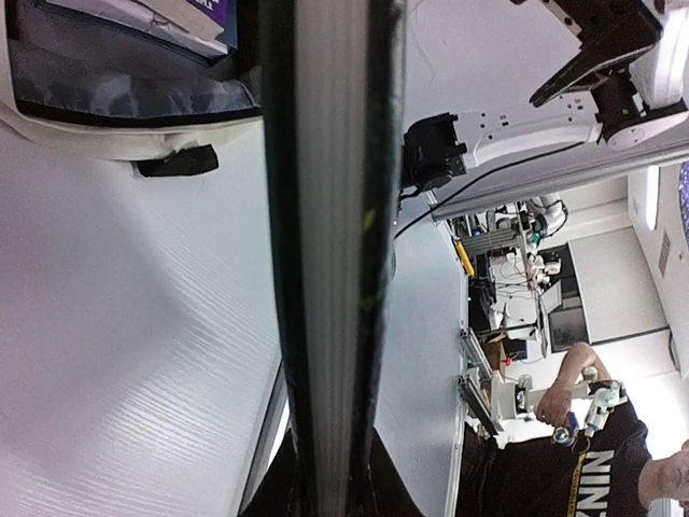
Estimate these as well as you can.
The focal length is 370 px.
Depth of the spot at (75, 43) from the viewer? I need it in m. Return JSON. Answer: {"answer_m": 0.184}
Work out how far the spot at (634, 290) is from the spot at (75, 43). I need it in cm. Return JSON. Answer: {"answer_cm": 603.1}
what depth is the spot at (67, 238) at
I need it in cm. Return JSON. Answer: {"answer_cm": 18.2}
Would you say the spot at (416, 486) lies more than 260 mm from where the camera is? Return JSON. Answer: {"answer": true}
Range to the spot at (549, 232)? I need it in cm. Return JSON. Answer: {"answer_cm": 183.7}
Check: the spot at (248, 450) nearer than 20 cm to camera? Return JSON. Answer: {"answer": false}
